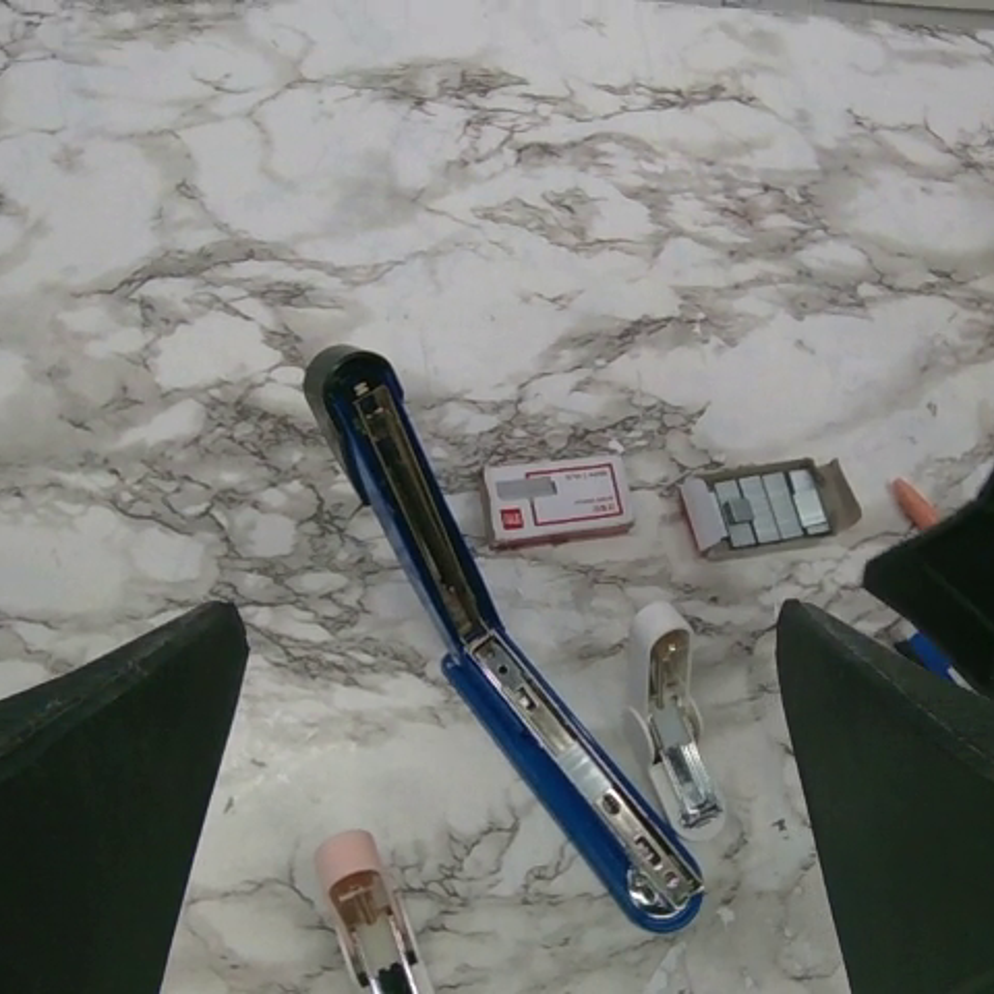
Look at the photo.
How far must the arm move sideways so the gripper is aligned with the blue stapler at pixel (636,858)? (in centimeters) right by 4.3 cm
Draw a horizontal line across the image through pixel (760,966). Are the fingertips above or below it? above
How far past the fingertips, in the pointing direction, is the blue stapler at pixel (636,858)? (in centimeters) 4.5 cm
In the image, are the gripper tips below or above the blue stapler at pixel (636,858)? above
